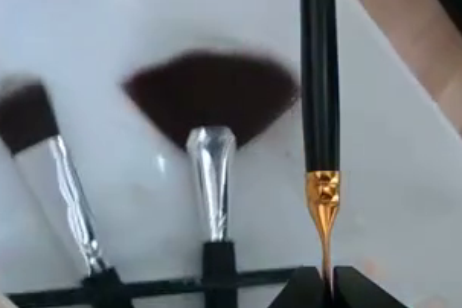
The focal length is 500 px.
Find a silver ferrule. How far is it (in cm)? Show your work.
Pixel: (211, 144)
Edge pixels: (211, 127), (211, 240)
Span in the image = 240 - 127 = 113 px
Physical span ≈ 4.5 cm
Distance = focal length × physical span / span in the image = 500 × 4.5 / 113 = 19.9 cm
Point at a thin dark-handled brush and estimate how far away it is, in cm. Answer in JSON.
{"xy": [19, 109], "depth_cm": 16.9}
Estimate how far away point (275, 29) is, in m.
0.19
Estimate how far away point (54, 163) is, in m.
0.17
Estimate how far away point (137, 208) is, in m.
0.18
